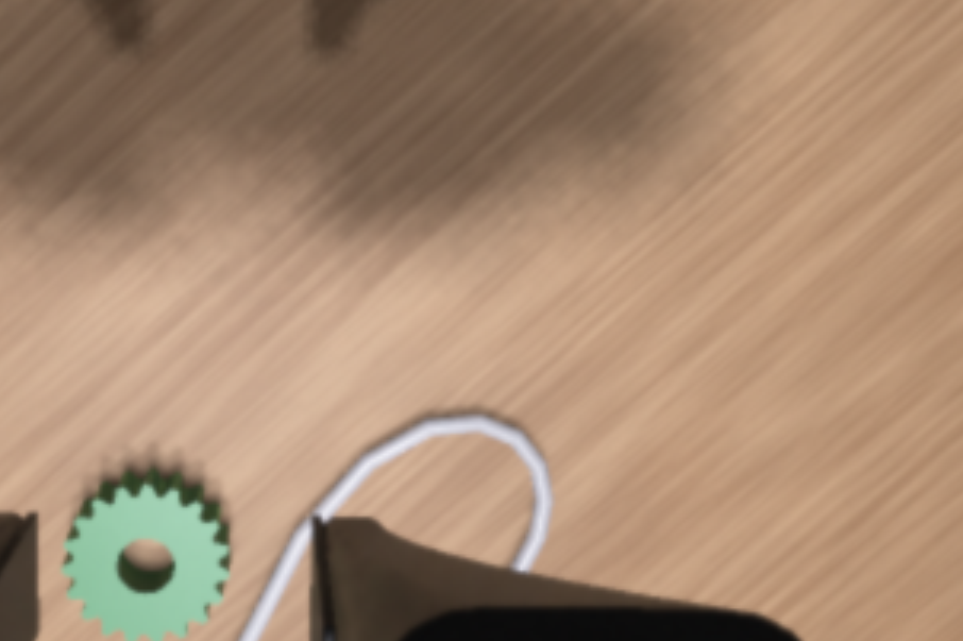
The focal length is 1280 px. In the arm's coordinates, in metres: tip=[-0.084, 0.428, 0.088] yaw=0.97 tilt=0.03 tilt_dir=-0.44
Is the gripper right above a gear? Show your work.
Gear: at (132, 585)
Spot straight below the gripper: (219, 337)
Offset right in the image ~ -0.017 m
Offset up in the image ~ -0.051 m
Image right, in the arm's axes = (cos(yaw), sin(yaw)) = (cos(0.97), sin(0.97)) = (0.565, 0.825)
Image up, in the arm's axes = (-sin(yaw), cos(yaw)) = (-0.825, 0.565)
Move = offset right * image right + offset up * image up = -0.017 * (0.565, 0.825) + (-0.051) * (-0.825, 0.565) = (0.032, -0.043) m
Goal = tip + move = (-0.084, 0.428) + (0.032, -0.043) = (-0.052, 0.385) m
Distance to move = sqrt(0.032**2 + (-0.043)**2) = 0.054 m
Lined up (within 0.02 m)? 0.054 >= 0.02, so no
